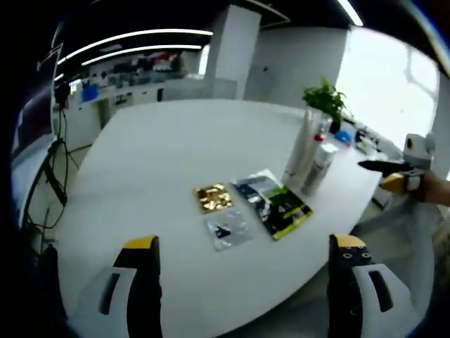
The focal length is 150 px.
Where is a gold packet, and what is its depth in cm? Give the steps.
Pixel: (213, 197)
Opposite edges: (199, 201), (228, 193)
Apparent size = √((228 - 199)² + (201 - 193)²) = 30 px
Real size ≈ 5.9 cm
Distance = focal length × real size / apparent size = 150 × 5.9 / 30 = 29.5 cm
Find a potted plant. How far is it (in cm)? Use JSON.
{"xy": [324, 98], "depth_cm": 81.9}
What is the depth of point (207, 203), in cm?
26.3
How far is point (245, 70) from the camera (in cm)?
237.6
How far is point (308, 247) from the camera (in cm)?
21.6
